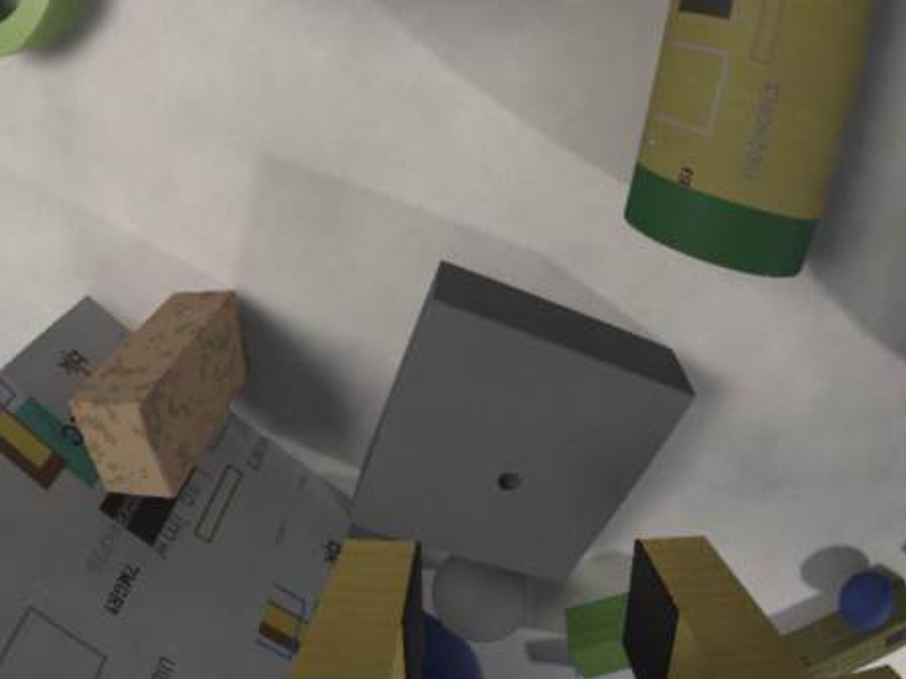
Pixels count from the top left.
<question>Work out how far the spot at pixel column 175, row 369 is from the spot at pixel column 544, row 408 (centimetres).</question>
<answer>10.2 cm</answer>
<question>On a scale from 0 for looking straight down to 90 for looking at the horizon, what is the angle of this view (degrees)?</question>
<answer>28 degrees</answer>
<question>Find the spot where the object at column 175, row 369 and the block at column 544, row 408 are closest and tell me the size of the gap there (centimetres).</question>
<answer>4.8 cm</answer>
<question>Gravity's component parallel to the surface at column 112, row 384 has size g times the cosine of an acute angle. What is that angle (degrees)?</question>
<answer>0 degrees</answer>
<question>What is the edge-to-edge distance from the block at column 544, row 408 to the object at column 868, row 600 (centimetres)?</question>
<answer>15.3 cm</answer>
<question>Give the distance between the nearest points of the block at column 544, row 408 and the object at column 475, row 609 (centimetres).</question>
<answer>0.6 cm</answer>
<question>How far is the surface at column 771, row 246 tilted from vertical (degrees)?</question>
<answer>81 degrees</answer>
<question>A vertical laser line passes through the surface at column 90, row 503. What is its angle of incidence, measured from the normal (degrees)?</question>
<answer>90 degrees</answer>
